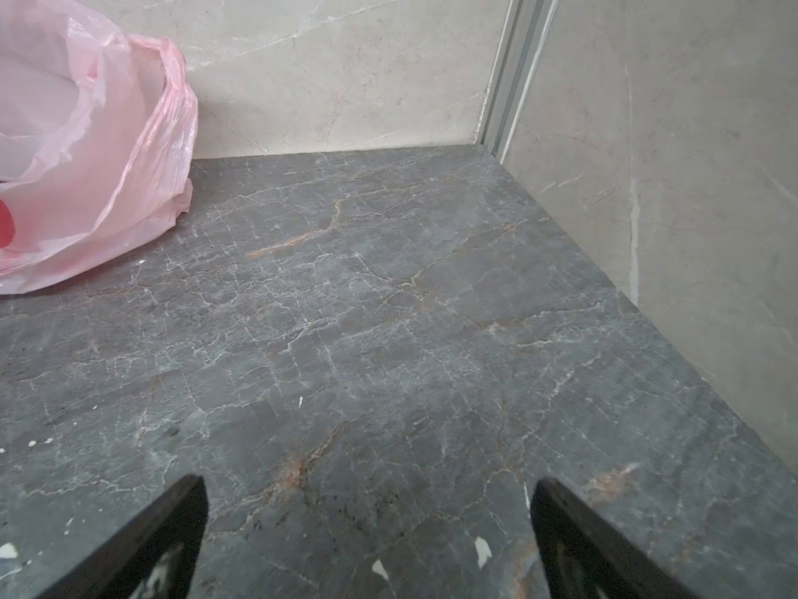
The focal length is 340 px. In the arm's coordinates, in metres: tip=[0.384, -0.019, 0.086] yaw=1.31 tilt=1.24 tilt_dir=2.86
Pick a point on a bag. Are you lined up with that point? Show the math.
Bag: pixel (44, 154)
Where the gripper would land, going straight down: (358, 551)
Error right in the image ≈ -0.194 m
Error up in the image ≈ 0.171 m
Image right, in the arm's axes = (cos(yaw), sin(yaw)) = (cos(1.31), sin(1.31)) = (0.258, 0.966)
Image up, in the arm's axes = (-sin(yaw), cos(yaw)) = (-0.966, 0.258)
Move = error right * image right + error up * image up = -0.194 * (0.258, 0.966) + 0.171 * (-0.966, 0.258) = (-0.215, -0.143) m
Target = tip + move = (0.384, -0.019) + (-0.215, -0.143) = (0.169, -0.162) m
Length of the move = sqrt((-0.215)^2 + (-0.143)^2) = 0.258 m
Lined up (within 0.02 m)? 0.258 >= 0.02, so no
